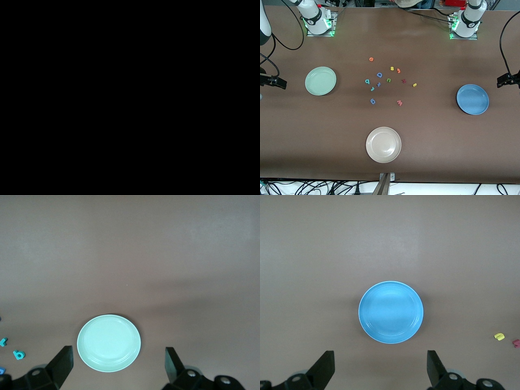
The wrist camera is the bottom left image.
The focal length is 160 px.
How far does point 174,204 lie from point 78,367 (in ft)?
1.943

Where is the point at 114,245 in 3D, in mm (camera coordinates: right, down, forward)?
(-46, -138, 456)

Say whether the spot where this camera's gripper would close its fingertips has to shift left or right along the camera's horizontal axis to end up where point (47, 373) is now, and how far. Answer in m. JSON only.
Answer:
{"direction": "left", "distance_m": 0.048}

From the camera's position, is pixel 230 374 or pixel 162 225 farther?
pixel 230 374

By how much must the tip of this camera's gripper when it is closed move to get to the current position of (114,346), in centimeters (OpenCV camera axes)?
(-4.1, 11.4, 35.2)

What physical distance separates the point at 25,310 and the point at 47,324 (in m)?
0.077

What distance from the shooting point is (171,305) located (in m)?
0.505

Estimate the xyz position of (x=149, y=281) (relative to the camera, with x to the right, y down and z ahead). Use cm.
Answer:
(5.6, -3.6, 48.5)

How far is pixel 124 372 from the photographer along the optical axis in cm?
54.5

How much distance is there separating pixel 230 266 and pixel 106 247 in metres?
0.390

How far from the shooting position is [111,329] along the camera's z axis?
503 millimetres

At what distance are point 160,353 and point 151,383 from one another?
125 millimetres

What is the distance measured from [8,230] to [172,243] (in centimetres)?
45.9

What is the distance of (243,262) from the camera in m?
0.494

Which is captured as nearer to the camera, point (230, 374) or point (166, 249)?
point (166, 249)

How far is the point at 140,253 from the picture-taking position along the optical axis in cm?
46.6

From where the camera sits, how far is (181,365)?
11.5 centimetres

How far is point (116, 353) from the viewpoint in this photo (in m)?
0.521

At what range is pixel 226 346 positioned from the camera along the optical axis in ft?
1.798

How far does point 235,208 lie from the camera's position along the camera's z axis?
1.505 feet

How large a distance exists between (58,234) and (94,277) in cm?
15.3

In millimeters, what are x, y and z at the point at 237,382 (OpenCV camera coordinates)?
(64, 54, 94)

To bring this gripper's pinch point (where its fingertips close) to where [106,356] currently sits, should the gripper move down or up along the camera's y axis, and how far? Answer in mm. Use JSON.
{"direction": "down", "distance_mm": 149}

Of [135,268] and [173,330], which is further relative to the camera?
[173,330]

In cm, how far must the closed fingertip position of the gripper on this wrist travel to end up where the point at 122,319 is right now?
32.3
